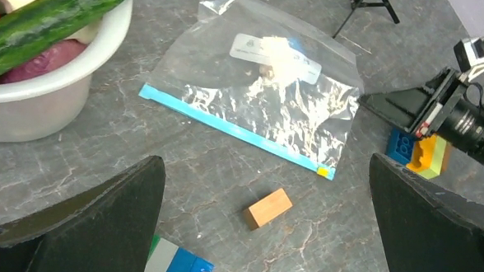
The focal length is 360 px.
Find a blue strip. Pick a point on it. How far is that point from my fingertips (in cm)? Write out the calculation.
Where the fingertips would meet: at (265, 160), depth ≈ 14.9 cm
Blue strip: at (149, 93), depth ≈ 42.2 cm
Forward = object depth − fingertip depth = 42.2 − 14.9 = 27.3 cm
Right of the fingertips ≈ -14.1 cm
Down from the fingertips ≈ -4.5 cm
Total distance = √(forward² + right² + down²) = √(27.3² + (-14.1)² + (-4.5)²) = 31.1 cm
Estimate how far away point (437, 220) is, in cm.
8.6
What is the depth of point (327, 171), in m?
0.48
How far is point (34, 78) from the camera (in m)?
0.24
